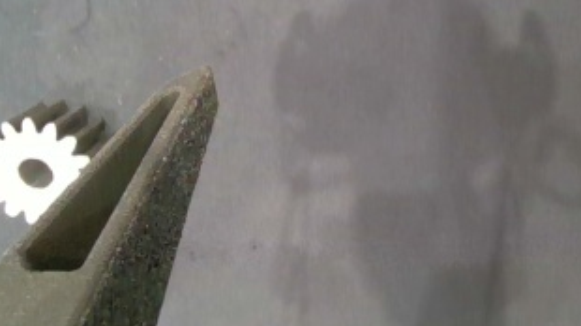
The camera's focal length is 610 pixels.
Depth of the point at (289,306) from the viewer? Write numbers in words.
thirty-four centimetres
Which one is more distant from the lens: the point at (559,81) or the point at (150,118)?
the point at (559,81)
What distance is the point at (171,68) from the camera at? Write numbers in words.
twenty-nine centimetres
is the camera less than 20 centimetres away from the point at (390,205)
nope
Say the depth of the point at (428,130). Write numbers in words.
twenty-nine centimetres
